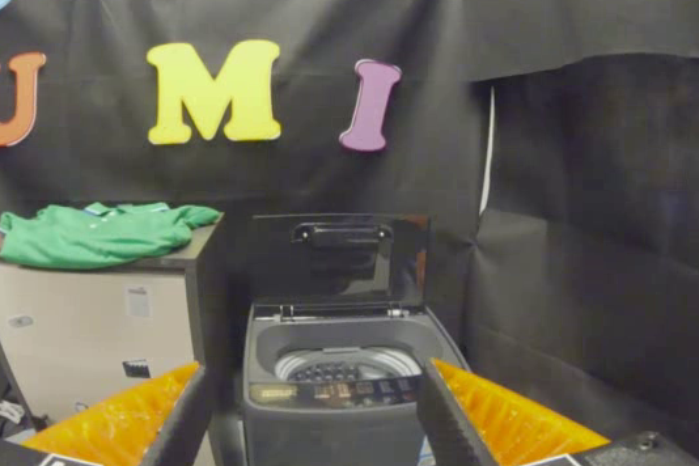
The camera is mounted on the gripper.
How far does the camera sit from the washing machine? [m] 0.819 m
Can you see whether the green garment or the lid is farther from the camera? the lid
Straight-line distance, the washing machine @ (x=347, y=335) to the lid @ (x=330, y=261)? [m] 0.180 m
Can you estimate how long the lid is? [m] 0.361 m
